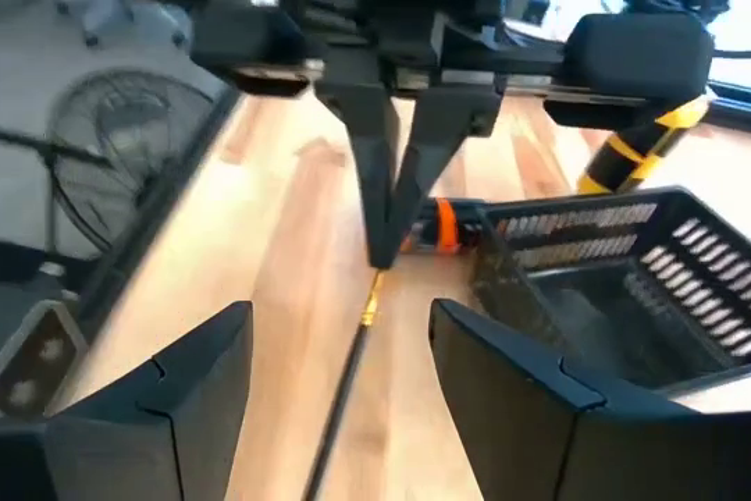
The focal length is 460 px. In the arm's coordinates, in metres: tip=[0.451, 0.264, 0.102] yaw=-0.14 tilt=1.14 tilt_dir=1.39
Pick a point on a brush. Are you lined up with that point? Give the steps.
Brush: at (346, 368)
Where the gripper would land if lowered vertically: (316, 477)
Error right in the image ≈ 0.016 m
Error up in the image ≈ 0.051 m
Image right, in the arm's axes = (cos(yaw), sin(yaw)) = (cos(-0.14), sin(-0.14)) = (0.990, -0.140)
Image up, in the arm's axes = (-sin(yaw), cos(yaw)) = (0.140, 0.990)
Move = error right × image right + error up × image up = 0.016 × (0.990, -0.140) + 0.051 × (0.140, 0.990) = (0.023, 0.048) m
Goal = tip + move = (0.451, 0.264) + (0.023, 0.048) = (0.474, 0.312) m
Distance to move = √(0.023² + 0.048²) = 0.053 m
Lined up (within 0.02 m)? 0.053 ≥ 0.02, so no
